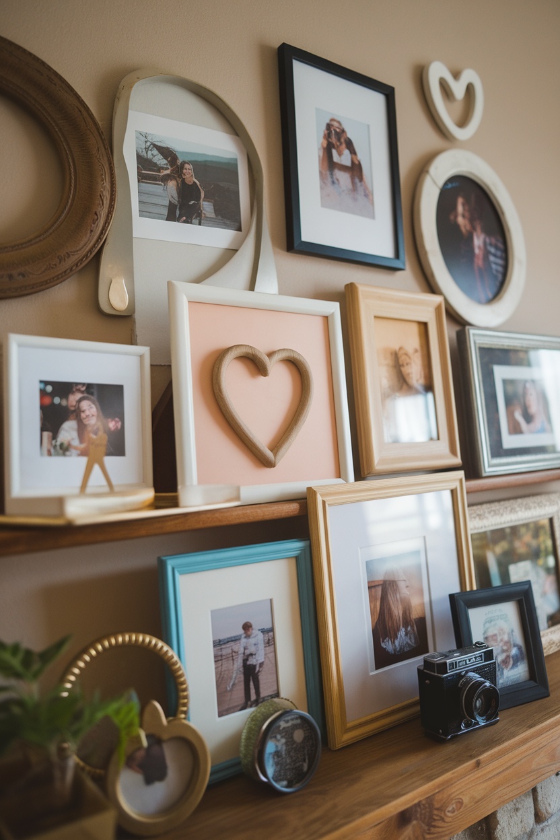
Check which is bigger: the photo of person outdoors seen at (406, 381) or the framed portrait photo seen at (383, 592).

the framed portrait photo

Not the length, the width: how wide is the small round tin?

8.6 cm

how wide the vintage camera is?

10.7 cm

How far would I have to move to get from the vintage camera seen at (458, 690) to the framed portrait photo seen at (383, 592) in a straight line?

12.4 cm

